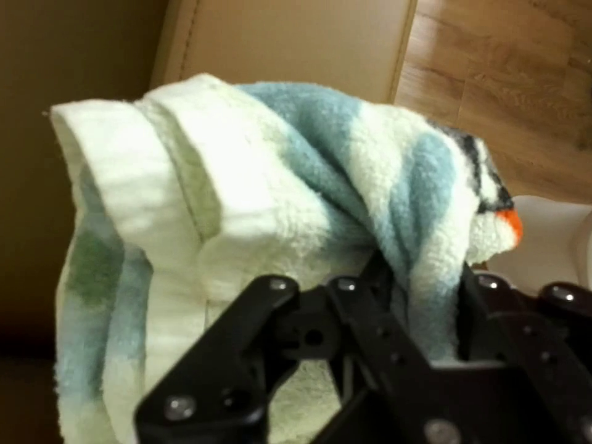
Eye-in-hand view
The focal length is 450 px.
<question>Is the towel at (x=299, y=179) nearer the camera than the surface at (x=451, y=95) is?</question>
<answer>yes</answer>
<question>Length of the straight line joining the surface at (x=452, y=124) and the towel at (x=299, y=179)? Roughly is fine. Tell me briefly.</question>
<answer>Approximately 93 cm.</answer>
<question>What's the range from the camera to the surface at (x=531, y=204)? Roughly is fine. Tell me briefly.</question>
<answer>About 98 cm.</answer>
